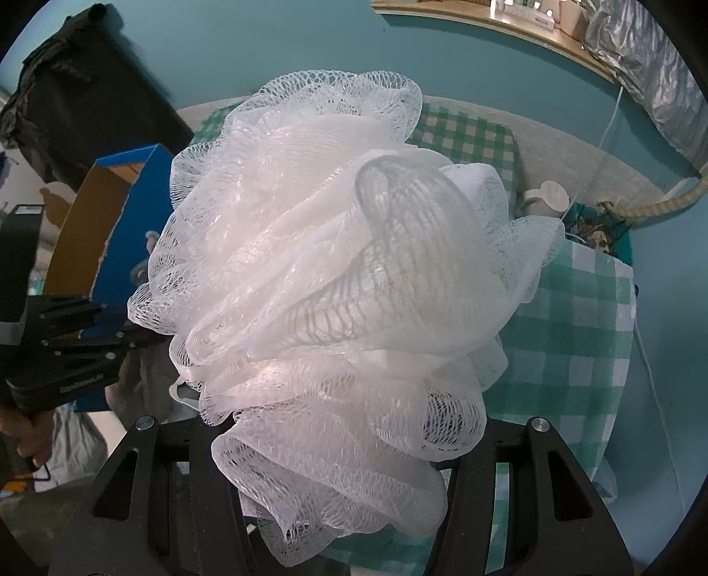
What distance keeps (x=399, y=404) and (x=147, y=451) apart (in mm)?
72

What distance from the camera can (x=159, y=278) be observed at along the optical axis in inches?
3.52

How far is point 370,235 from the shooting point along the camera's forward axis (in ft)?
0.219

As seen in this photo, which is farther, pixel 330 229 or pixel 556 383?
pixel 556 383

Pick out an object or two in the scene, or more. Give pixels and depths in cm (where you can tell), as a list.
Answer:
- white kettle [546,199]: 67.4 cm
- large white mesh bath pouf [336,283]

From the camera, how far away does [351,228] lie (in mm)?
68

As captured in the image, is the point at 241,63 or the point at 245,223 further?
the point at 241,63

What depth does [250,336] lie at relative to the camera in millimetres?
72

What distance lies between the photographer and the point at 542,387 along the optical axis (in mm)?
193

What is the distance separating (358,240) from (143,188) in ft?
0.893

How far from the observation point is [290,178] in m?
0.080

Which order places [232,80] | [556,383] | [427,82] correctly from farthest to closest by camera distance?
[232,80]
[427,82]
[556,383]

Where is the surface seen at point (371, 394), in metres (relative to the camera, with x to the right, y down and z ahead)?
(0.007, 0.029, 0.069)

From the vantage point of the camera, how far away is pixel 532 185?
0.783 metres

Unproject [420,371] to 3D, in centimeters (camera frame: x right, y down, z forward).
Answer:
(2.0, 2.2, 6.7)

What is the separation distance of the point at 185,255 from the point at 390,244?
73mm

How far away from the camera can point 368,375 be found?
0.227 ft
